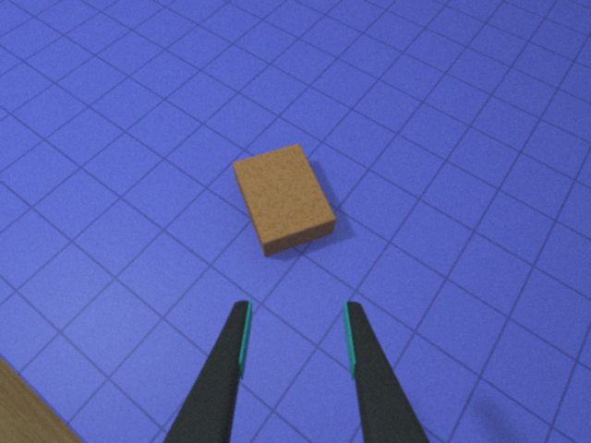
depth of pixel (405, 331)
24 cm.
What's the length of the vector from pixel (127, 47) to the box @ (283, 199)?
23 cm.
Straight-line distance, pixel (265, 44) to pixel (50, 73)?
19 cm.
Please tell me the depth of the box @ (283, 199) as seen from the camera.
26 cm.
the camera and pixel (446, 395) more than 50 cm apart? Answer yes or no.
No.
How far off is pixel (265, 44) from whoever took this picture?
36 cm.
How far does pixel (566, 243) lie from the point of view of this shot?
27 cm.
